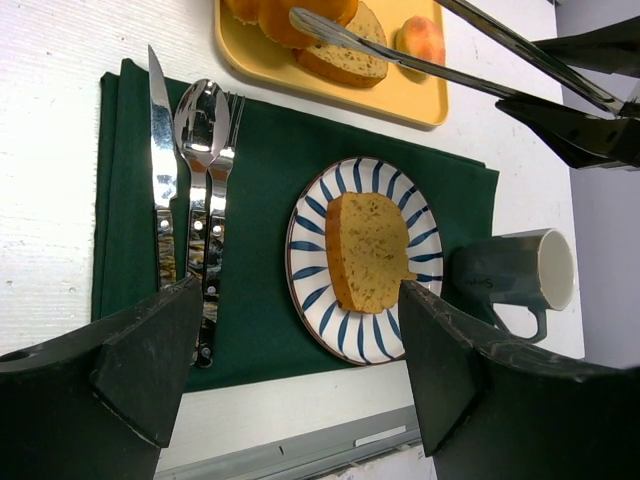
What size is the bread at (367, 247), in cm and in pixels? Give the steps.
Real size ≈ 11.2 cm
Opposite edges: (357, 193), (380, 312)
Size in the image = √((380 − 357)² + (312 − 193)²) = 121 px
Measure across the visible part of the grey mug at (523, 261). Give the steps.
Real size ≈ 10.4 cm
Opposite edges: (491, 306), (547, 229)
Size in the image = √((547 − 491)² + (306 − 229)²) = 95 px
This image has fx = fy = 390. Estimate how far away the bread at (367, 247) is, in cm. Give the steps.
Depth = focal length × real size ÷ size in the image = 390 × 11.2 ÷ 121 = 36.1 cm
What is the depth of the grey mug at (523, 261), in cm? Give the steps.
Depth = focal length × real size ÷ size in the image = 390 × 10.4 ÷ 95 = 42.7 cm
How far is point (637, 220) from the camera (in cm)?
67.1
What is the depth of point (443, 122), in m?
0.486
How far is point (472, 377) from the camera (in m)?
0.081
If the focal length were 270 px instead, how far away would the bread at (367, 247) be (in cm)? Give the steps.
Depth = focal length × real size ÷ size in the image = 270 × 11.2 ÷ 121 = 25.0 cm
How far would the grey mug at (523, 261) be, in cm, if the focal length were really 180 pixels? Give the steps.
Depth = focal length × real size ÷ size in the image = 180 × 10.4 ÷ 95 = 19.7 cm
